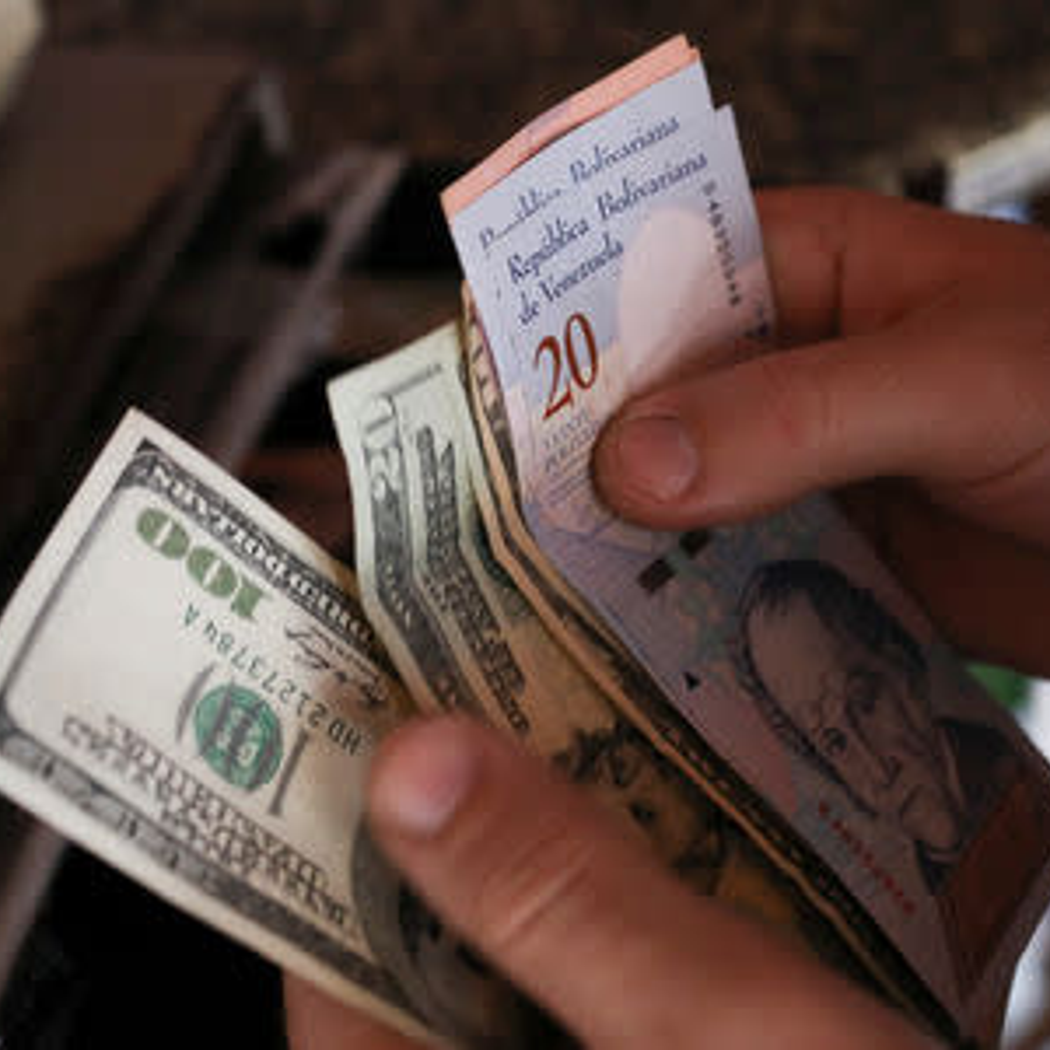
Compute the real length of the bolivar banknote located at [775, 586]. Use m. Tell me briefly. Probably 0.152 m.
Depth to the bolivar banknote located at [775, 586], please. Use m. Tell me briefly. Depth: 0.331 m.
